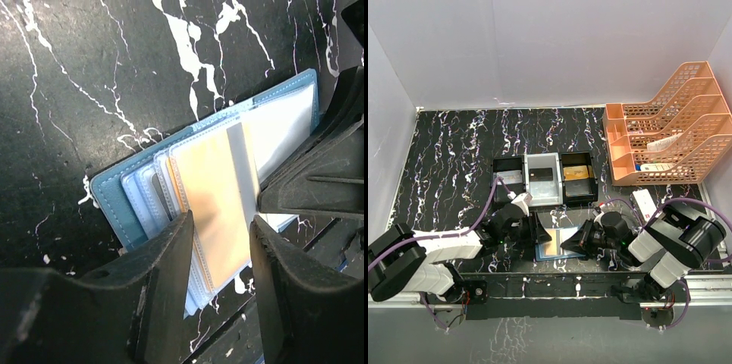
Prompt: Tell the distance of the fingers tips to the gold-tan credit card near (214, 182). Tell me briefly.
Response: Approximately 2.3 cm.

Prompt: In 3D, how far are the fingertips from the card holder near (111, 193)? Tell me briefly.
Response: Estimated at 5.3 cm.

